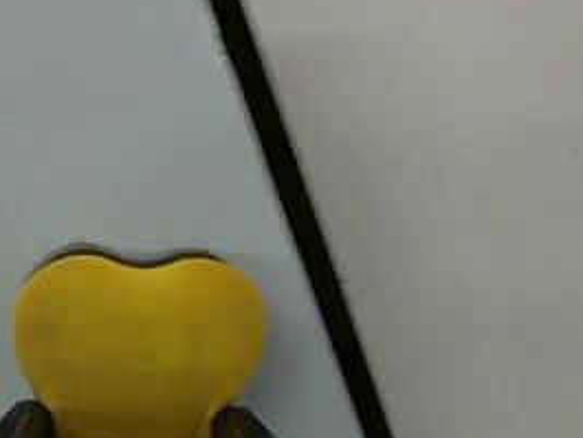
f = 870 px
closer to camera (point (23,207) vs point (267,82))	point (23,207)
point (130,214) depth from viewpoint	15.0 cm
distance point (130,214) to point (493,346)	10.9 cm
